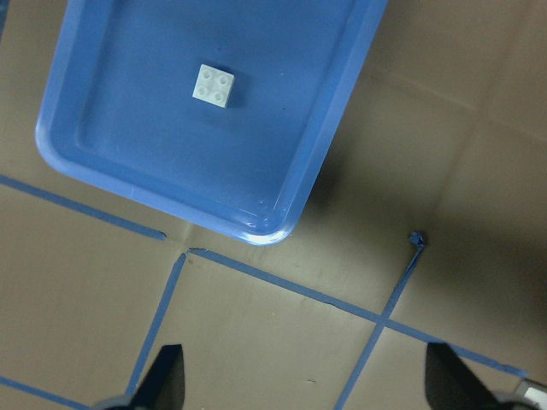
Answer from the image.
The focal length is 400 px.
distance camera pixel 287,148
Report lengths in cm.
42.2 cm
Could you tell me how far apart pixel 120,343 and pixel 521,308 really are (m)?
0.475 m
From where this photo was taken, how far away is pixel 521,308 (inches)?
18.0 in
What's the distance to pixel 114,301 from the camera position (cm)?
46.2 cm
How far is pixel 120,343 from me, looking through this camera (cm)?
47.3 cm
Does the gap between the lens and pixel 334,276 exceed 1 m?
no
